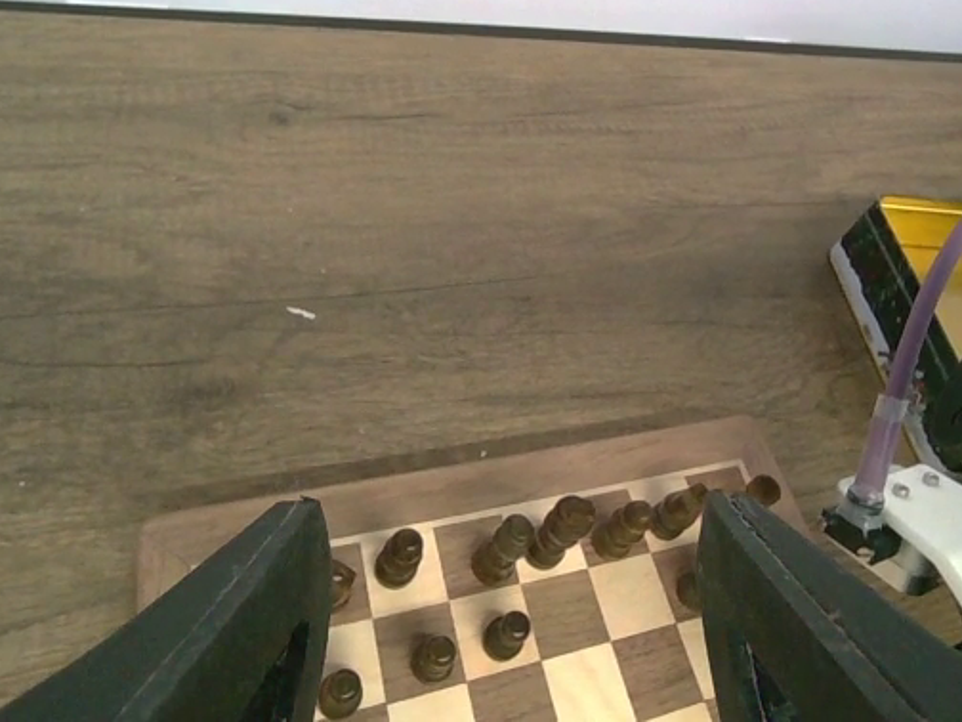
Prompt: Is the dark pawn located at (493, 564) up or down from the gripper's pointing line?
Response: Down.

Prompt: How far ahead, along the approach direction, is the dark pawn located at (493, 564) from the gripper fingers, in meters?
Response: 0.147 meters.

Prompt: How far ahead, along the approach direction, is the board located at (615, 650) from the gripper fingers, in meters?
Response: 0.136 meters.

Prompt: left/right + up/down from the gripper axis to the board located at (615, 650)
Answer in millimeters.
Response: Right: 41 millimeters, then down: 194 millimeters.

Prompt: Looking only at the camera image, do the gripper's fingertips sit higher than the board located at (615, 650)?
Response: Yes.

